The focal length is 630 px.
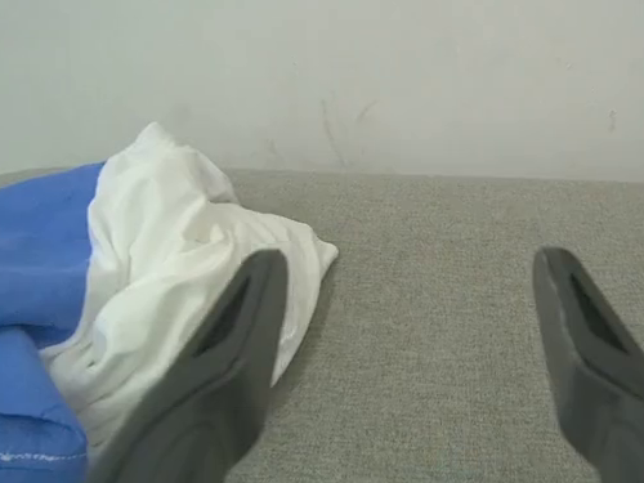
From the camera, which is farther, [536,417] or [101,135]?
[101,135]

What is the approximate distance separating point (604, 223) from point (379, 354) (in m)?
0.180

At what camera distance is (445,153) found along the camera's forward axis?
597 millimetres

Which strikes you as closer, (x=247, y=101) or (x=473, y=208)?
(x=473, y=208)

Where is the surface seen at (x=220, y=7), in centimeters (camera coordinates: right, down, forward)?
(-8.9, -20.4, 56.3)

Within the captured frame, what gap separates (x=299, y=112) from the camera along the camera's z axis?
608 millimetres

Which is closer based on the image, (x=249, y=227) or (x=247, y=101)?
(x=249, y=227)

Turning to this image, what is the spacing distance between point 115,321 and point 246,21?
1.273 ft

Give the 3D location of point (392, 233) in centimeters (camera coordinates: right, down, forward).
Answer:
(4.2, -0.4, 38.9)

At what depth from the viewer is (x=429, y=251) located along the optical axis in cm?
36.5

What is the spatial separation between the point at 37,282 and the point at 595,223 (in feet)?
0.986

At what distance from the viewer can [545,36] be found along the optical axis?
509mm

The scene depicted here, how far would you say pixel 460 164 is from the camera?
1.969ft

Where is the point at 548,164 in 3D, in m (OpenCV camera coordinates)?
(0.212, -0.071, 0.578)

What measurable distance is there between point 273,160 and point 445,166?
6.66 inches

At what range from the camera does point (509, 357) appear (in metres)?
0.287

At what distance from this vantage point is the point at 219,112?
628 mm

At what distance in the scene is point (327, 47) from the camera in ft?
1.844

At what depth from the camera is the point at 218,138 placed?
645 millimetres

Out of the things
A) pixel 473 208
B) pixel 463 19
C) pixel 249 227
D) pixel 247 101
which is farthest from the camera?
pixel 247 101

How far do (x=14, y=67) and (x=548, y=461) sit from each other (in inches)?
23.95

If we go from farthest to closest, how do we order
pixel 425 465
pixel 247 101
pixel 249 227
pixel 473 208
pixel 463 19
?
pixel 247 101 > pixel 463 19 > pixel 473 208 > pixel 249 227 > pixel 425 465

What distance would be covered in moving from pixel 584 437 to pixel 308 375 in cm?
22.2
